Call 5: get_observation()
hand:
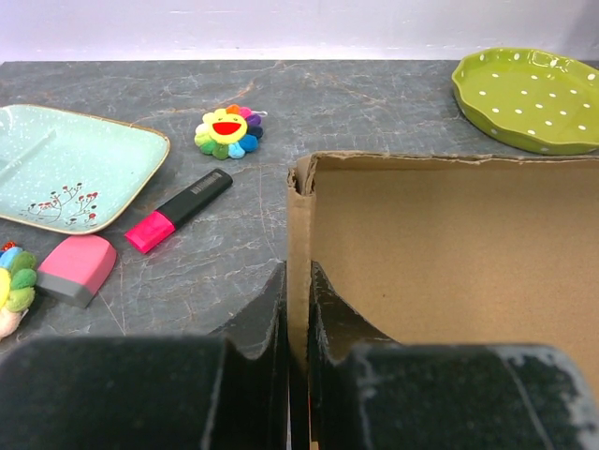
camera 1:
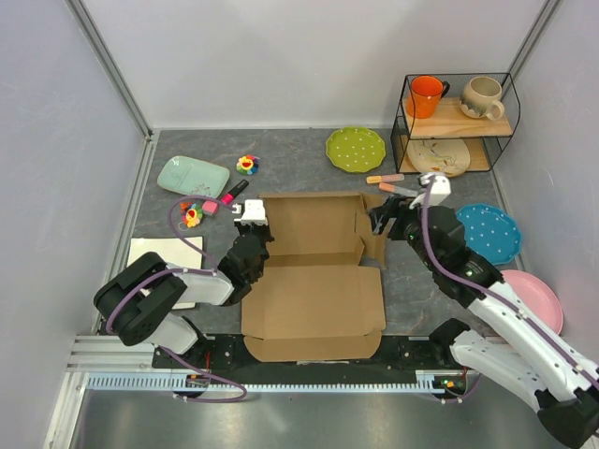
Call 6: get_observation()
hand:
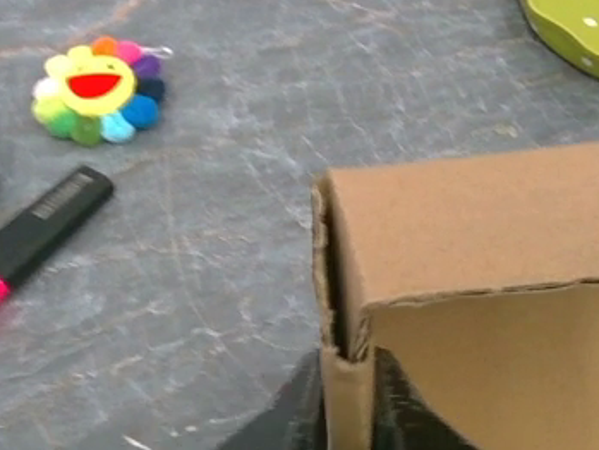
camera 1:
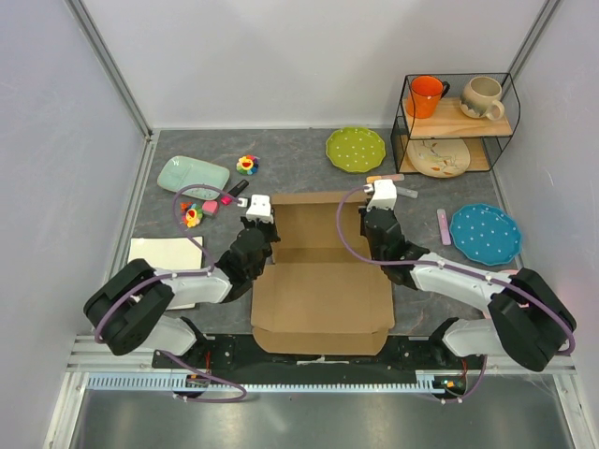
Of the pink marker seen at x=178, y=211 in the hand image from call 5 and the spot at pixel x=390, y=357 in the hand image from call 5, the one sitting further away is the pink marker seen at x=178, y=211 in the hand image from call 5.
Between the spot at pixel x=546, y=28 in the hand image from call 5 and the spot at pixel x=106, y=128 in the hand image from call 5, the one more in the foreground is the spot at pixel x=106, y=128 in the hand image from call 5.
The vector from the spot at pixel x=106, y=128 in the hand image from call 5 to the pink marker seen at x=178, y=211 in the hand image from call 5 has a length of 0.137 m.
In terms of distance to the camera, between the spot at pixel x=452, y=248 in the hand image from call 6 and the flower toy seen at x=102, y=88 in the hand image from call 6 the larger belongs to the flower toy seen at x=102, y=88 in the hand image from call 6.
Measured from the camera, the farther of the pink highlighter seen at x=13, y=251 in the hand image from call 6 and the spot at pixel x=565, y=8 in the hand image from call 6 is the spot at pixel x=565, y=8 in the hand image from call 6.
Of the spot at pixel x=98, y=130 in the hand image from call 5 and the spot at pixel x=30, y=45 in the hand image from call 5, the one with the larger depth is the spot at pixel x=30, y=45 in the hand image from call 5.
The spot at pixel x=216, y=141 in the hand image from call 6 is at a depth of 0.377 m.
